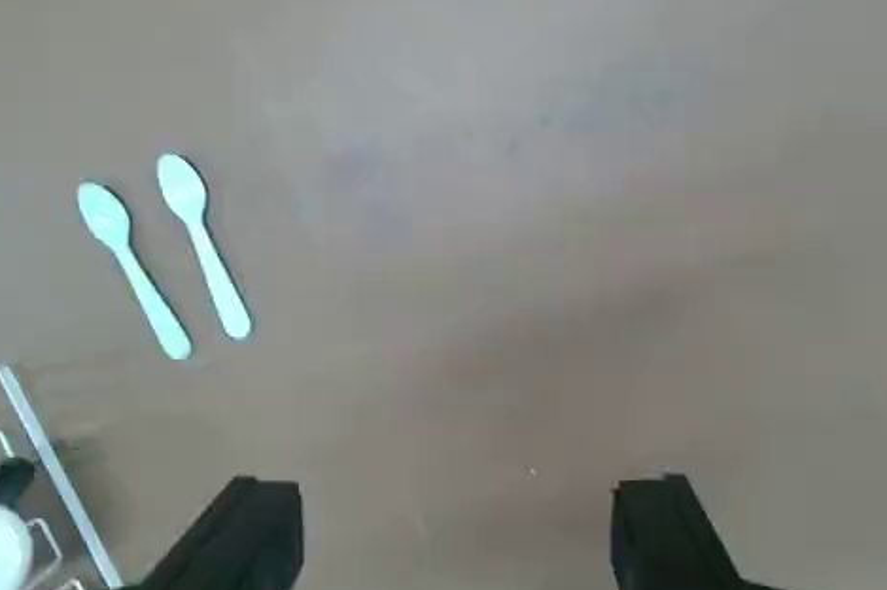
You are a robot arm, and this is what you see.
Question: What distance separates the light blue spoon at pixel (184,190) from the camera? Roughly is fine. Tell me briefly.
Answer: Roughly 59 cm.

